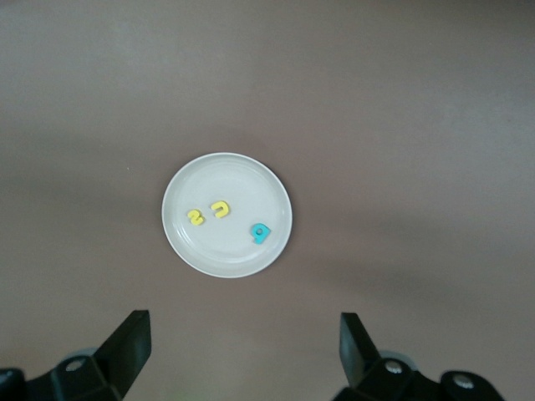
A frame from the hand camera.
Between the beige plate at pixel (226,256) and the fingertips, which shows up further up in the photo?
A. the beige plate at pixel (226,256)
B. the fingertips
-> A
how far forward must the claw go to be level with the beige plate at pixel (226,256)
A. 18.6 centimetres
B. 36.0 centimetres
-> B
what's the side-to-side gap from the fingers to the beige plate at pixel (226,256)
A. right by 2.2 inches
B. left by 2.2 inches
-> B
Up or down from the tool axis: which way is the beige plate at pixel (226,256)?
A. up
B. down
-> B
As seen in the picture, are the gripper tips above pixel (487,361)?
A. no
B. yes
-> B
